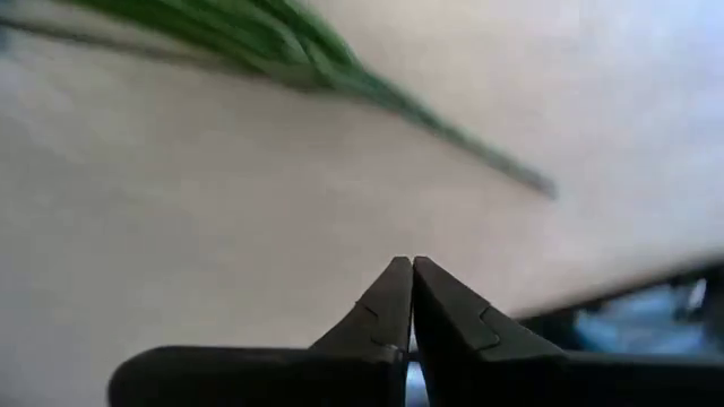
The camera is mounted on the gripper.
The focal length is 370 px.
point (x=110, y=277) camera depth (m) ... 0.154
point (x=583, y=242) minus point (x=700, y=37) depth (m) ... 0.053
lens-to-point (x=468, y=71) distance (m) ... 0.143
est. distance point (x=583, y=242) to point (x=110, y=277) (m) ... 0.242
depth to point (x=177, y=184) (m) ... 0.140
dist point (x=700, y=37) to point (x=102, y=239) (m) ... 0.266
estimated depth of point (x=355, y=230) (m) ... 0.171
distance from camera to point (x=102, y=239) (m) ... 0.145
